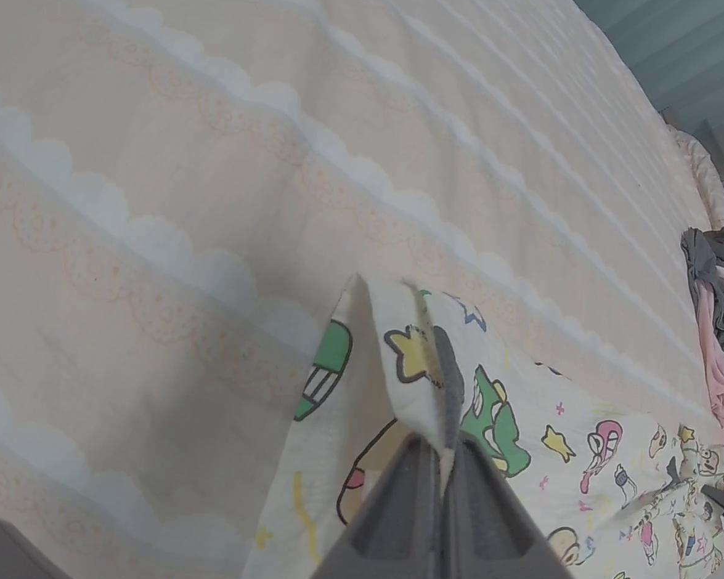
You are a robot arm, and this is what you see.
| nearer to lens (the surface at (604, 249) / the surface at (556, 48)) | The surface at (604, 249) |
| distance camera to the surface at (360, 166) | 14.6cm |
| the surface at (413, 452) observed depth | 7.4cm |
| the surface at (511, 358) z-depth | 14.7cm |
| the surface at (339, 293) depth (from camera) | 12.8cm |
